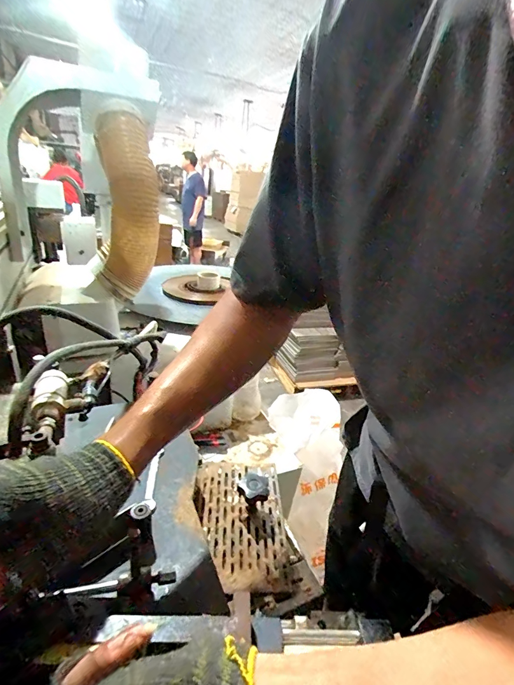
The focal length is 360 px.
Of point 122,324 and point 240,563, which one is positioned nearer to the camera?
point 240,563

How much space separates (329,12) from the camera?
0.273 metres

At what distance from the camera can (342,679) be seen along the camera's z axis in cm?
19.9

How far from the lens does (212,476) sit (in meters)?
0.609

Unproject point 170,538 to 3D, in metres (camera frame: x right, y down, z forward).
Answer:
(-0.105, 0.237, 0.433)

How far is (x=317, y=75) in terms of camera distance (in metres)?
0.287

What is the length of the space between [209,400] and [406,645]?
0.839 feet

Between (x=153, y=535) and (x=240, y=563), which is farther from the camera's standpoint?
(x=240, y=563)

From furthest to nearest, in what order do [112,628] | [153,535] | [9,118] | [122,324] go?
[122,324] > [9,118] > [153,535] > [112,628]

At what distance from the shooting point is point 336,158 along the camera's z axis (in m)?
0.301

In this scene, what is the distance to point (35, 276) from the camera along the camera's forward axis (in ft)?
3.389

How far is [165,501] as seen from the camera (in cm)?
47.7

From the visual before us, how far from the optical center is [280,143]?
1.127 feet

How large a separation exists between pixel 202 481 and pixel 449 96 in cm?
57.6

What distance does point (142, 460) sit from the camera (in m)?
0.321

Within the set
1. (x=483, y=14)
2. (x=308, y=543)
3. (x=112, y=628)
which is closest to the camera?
(x=483, y=14)

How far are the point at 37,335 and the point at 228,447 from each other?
0.581 m

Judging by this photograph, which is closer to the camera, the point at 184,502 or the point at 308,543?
the point at 184,502

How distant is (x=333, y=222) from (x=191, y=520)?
39.3 centimetres

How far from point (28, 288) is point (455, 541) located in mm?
1006

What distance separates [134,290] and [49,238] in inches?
22.29

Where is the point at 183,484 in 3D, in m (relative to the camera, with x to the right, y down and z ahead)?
(-0.105, 0.202, 0.510)

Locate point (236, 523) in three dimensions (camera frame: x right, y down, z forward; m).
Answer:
(-0.031, 0.269, 0.530)
